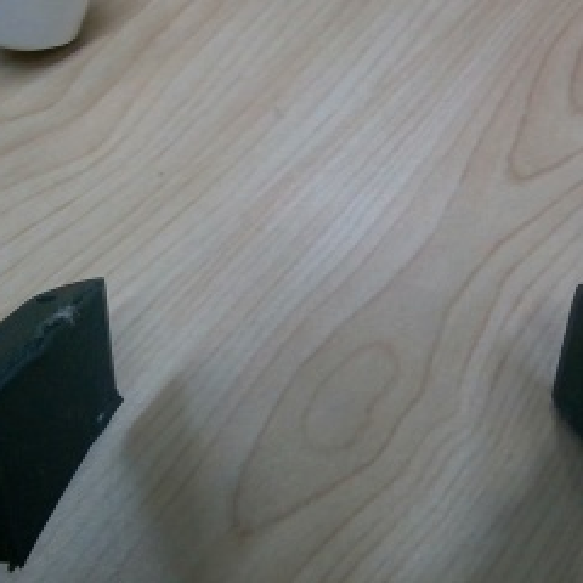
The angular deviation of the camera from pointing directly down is 28 deg.
